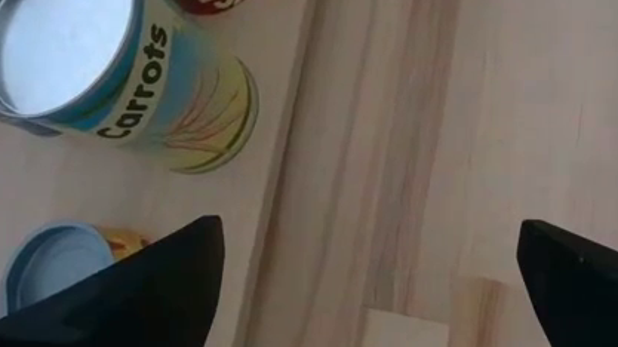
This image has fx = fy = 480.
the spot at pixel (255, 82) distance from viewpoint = 246 mm.
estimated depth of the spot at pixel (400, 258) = 251 mm.
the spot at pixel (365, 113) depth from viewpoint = 272 mm.
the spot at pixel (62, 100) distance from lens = 155 mm.
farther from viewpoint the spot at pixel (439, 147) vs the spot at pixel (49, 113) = The spot at pixel (439, 147).
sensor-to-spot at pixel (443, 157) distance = 254 mm.
